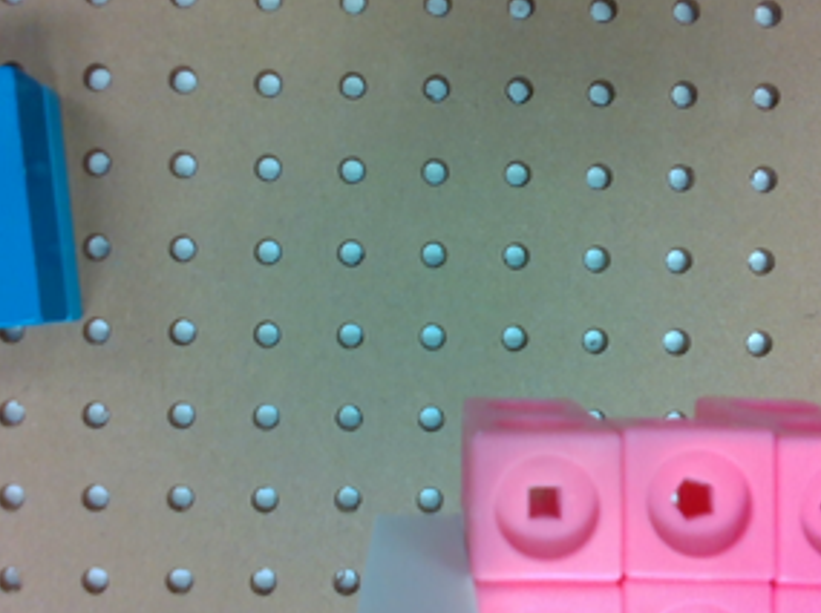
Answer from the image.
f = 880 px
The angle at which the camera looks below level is 89 deg.
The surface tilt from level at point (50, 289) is 89 deg.
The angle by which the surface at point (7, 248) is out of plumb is 87 deg.
